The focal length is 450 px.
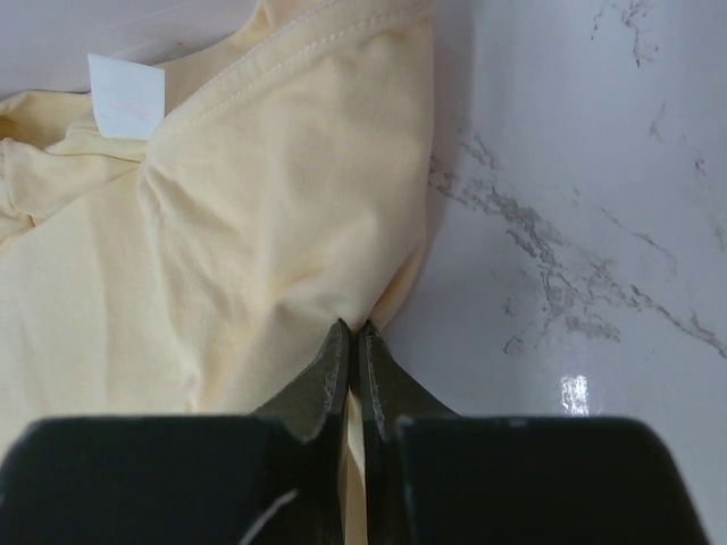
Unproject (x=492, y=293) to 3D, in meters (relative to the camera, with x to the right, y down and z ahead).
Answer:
(0.042, 0.006, 0.141)

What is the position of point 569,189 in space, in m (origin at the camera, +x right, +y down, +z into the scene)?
(0.063, -0.025, 0.133)

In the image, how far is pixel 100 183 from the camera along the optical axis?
0.592 feet

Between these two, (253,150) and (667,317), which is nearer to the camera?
(667,317)

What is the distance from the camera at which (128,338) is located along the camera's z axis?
183 millimetres

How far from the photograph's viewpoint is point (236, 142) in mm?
148

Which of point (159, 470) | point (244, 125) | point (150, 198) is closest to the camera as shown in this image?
point (159, 470)

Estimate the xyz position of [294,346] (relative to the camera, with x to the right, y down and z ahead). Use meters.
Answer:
(-0.021, 0.024, 0.144)

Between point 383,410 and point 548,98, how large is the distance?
0.356ft

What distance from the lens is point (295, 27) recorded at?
0.131 m

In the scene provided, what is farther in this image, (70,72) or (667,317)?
(70,72)

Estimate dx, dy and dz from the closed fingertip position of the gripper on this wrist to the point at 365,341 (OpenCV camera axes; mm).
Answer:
(3, -2, -24)

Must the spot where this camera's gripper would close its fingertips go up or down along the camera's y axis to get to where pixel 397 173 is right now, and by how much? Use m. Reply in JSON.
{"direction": "up", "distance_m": 0.051}

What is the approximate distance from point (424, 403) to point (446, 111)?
99 mm

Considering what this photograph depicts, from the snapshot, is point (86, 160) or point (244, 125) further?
point (86, 160)

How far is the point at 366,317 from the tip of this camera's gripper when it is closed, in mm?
11

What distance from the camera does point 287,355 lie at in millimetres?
144

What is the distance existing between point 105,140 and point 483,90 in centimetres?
14.2

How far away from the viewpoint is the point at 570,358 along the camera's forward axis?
13.5 centimetres

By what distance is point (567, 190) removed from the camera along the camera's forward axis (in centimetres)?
13.3

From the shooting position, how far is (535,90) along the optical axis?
0.135 meters

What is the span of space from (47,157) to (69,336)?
0.252ft

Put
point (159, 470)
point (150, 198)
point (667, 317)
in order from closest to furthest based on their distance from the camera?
point (159, 470) → point (667, 317) → point (150, 198)

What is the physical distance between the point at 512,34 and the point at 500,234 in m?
0.062

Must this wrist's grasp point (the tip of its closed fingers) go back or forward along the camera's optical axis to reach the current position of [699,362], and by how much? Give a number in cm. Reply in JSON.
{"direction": "back", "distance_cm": 2.5}

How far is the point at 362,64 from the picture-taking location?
132 mm

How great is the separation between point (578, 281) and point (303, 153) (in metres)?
0.092
